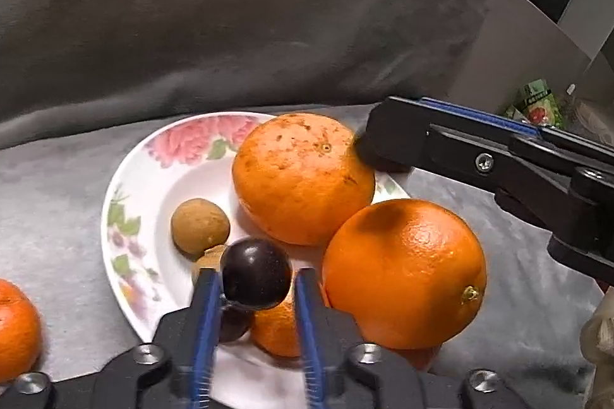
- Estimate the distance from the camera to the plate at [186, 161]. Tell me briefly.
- It's 21.0 cm away.
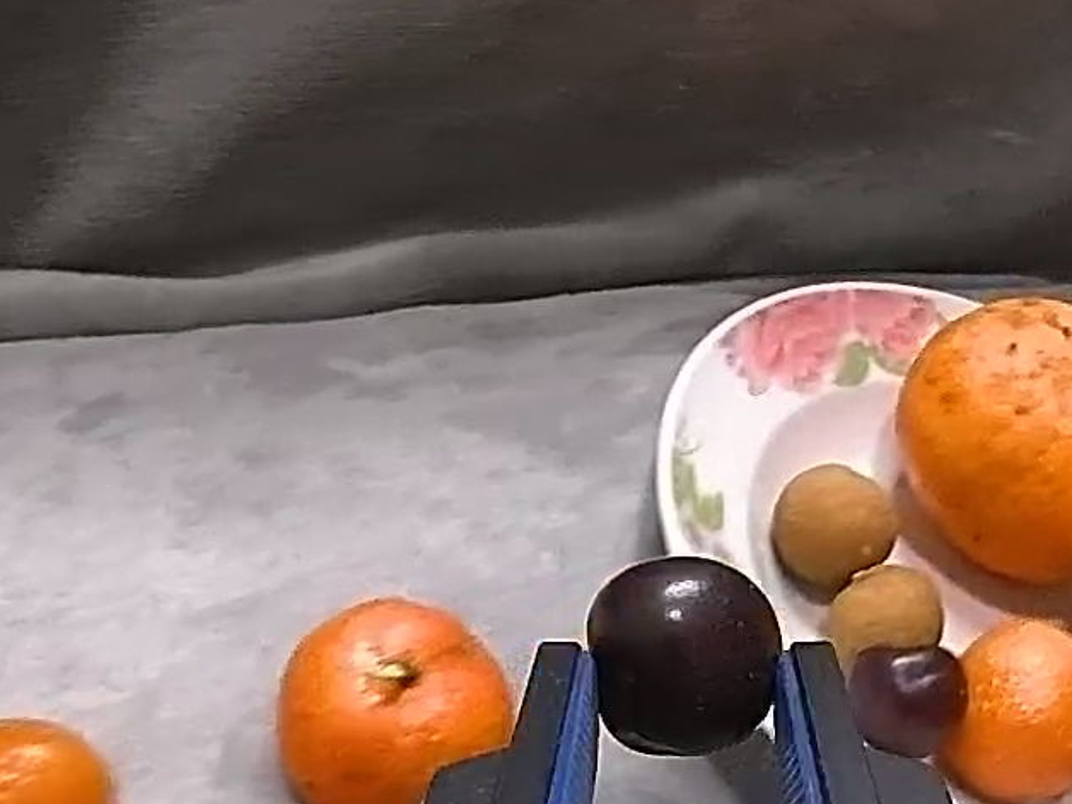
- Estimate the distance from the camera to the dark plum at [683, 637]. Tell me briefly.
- It's 11.7 cm away.
